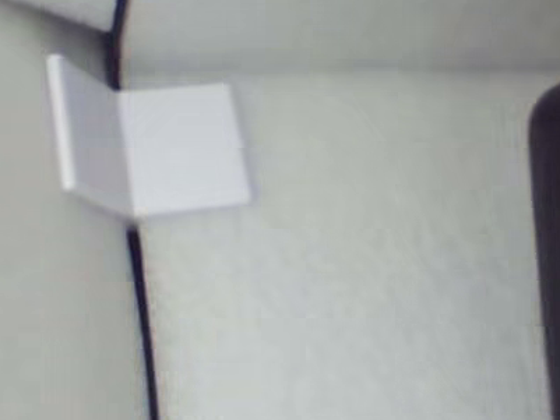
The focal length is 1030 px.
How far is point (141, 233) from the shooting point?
0.476 metres

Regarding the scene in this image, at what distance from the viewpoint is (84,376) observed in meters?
0.449

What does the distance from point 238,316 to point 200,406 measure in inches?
1.64

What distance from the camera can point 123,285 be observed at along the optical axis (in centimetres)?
46.8

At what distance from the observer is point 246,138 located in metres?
0.502

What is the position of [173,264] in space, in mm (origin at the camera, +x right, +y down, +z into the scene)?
(-46, 23, 474)

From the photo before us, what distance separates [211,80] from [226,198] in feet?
0.190

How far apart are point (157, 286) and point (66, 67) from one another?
0.102 meters

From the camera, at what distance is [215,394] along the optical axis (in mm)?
460

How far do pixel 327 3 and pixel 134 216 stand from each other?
12.6 cm

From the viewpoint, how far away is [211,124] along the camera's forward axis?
19.59 inches

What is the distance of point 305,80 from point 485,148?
100 mm

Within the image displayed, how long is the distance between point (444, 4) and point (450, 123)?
0.075m

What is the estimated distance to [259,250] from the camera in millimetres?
487

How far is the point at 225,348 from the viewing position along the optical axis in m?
0.468

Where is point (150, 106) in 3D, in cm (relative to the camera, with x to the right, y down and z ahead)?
(-5.9, -4.7, 49.2)

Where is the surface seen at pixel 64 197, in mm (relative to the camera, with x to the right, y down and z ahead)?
(-89, -6, 466)

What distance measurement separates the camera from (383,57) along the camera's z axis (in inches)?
20.02
